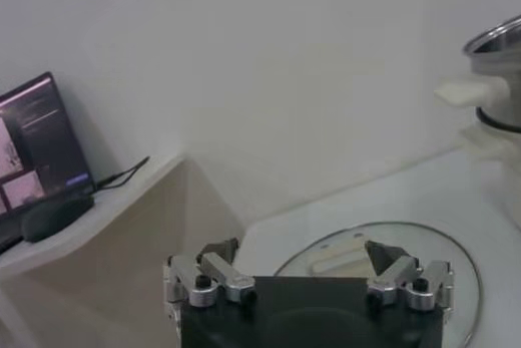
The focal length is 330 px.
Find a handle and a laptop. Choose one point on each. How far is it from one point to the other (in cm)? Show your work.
Handle: pixel (479, 90), depth ≈ 29.7 cm
Laptop: pixel (29, 168), depth ≈ 67.8 cm
Offset across the image ≈ 71.8 cm
Depth offset = 67.8 - 29.7 = 38.1 cm
Total distance = √(offset across the image² + depth offset²) = √(71.8² + 38.1²) = 81.3 cm
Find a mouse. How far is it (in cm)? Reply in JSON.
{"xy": [55, 214], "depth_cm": 45.6}
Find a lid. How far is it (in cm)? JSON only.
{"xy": [334, 257], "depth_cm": 37.6}
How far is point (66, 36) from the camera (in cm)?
63.7
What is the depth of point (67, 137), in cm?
65.8
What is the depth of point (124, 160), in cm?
71.0
